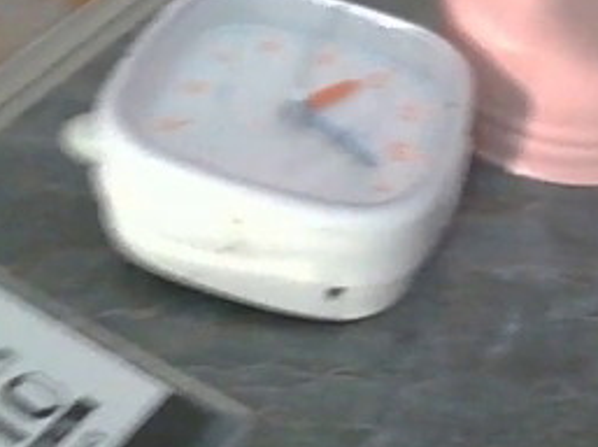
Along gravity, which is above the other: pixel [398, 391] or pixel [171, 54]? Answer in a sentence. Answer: It's pixel [171, 54].
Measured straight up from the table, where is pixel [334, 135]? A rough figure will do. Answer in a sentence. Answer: It's 3 centimeters up.
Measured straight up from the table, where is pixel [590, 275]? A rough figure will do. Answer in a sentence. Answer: It's 0 centimeters up.
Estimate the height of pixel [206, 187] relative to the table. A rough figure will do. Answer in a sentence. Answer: It's 4 centimeters up.
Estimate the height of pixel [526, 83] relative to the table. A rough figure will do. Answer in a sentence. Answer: It's 3 centimeters up.
